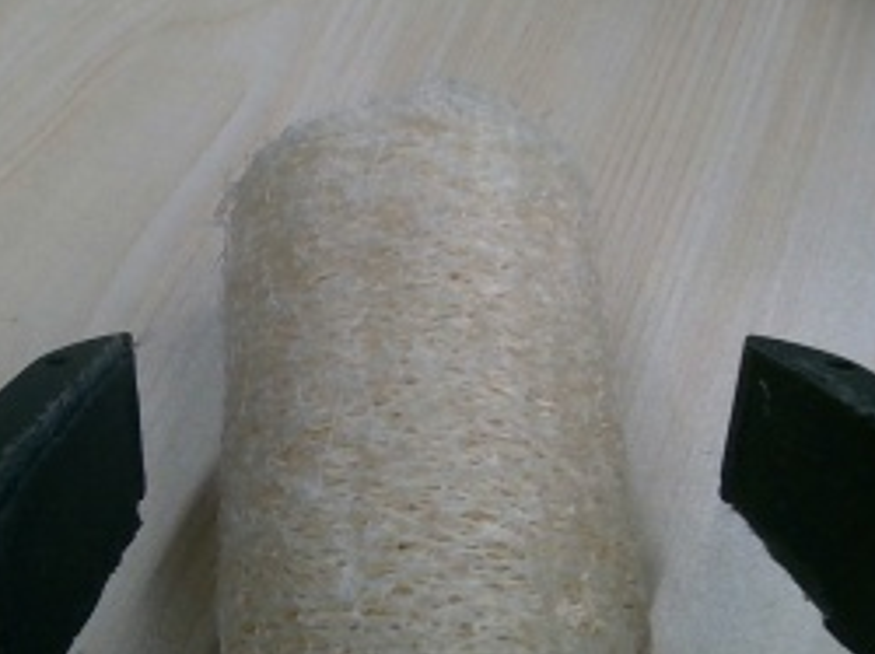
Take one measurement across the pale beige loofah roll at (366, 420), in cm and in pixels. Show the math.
True size: about 4.3 cm
Edge pixels: (224, 424), (609, 414)
Apparent size = sqrt((609 - 224)^2 + (424 - 414)^2) = 385 px
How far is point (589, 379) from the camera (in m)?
0.083
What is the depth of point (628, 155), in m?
0.147
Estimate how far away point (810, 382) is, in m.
0.080
